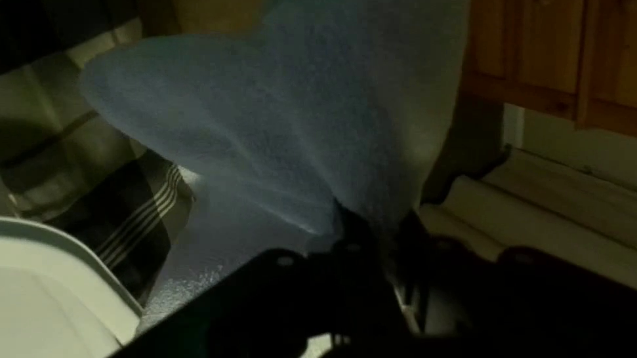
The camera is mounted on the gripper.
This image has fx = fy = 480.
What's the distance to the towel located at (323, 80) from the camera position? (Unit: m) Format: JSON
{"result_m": 0.154}
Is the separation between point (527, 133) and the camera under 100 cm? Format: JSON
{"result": false}
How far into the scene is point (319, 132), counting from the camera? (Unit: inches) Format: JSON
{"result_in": 6.1}
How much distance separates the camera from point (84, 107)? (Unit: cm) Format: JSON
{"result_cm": 52.1}
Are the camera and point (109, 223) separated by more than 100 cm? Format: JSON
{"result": false}
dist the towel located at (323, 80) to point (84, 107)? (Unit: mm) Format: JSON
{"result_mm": 454}
